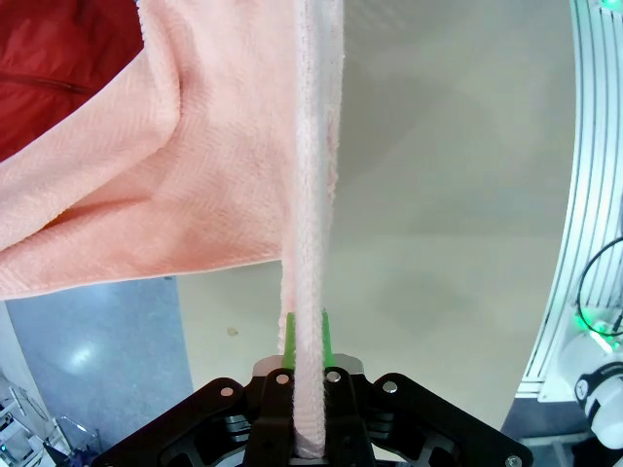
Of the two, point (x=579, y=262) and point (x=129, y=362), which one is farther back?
Point (x=129, y=362)
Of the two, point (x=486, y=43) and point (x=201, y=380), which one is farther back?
Point (x=201, y=380)
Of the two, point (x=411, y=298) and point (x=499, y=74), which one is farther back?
Point (x=411, y=298)
